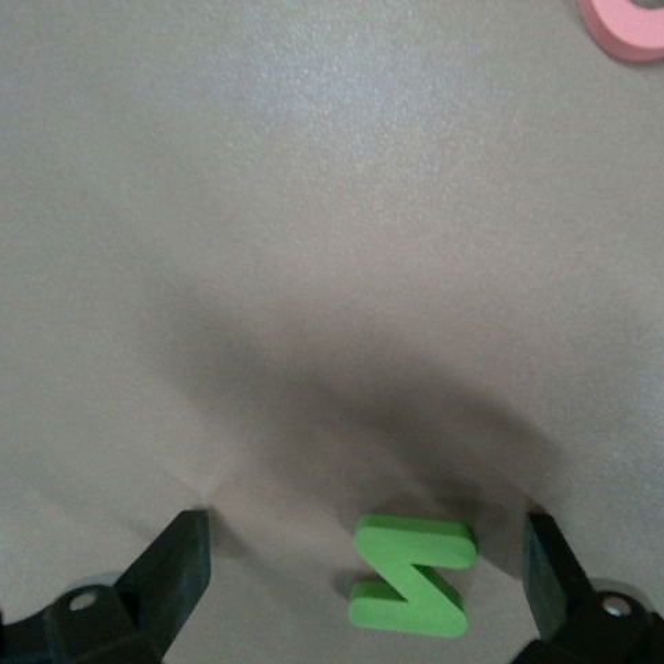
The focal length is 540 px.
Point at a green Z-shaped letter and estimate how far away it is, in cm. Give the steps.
Position in the image: (414, 601)
Opposite edges: (406, 631), (418, 519)
Apparent size = √((418 - 406)² + (631 - 519)²) = 113 px
Real size ≈ 3.1 cm
Distance from the camera = focal length · real size / apparent size = 540 · 3.1 / 113 = 14.8 cm
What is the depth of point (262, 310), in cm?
13.6
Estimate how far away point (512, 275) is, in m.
0.132
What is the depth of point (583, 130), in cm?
12.5
